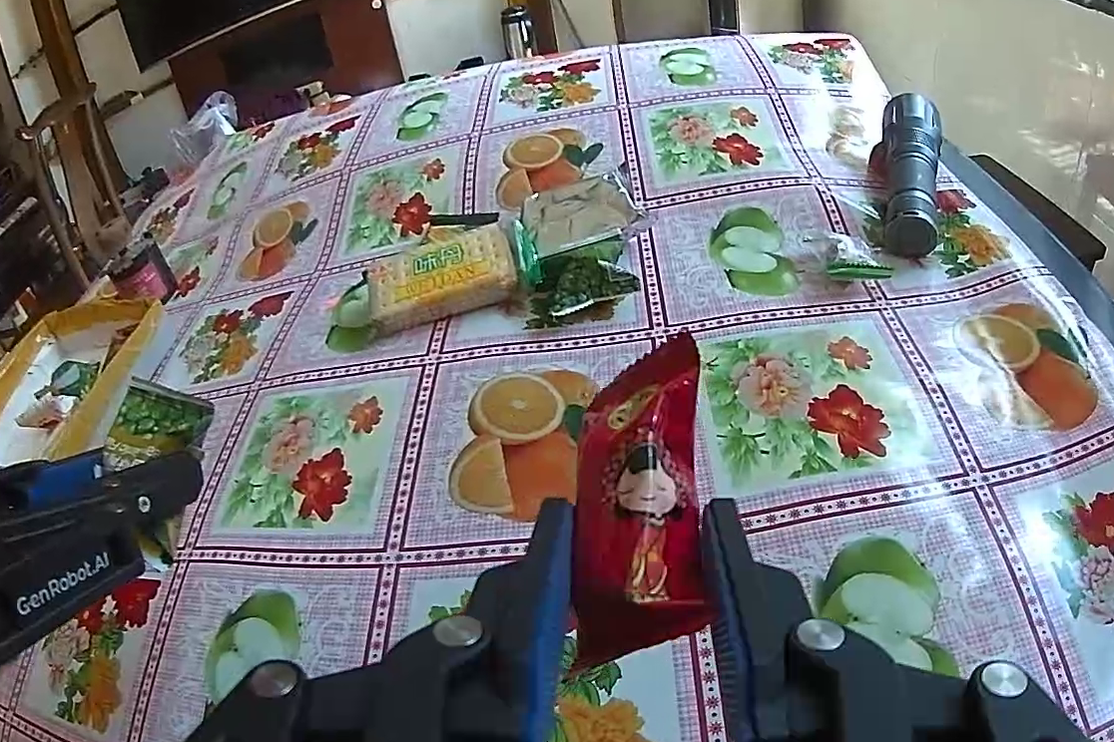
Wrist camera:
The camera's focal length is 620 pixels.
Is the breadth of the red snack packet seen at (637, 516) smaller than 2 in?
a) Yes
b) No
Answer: a
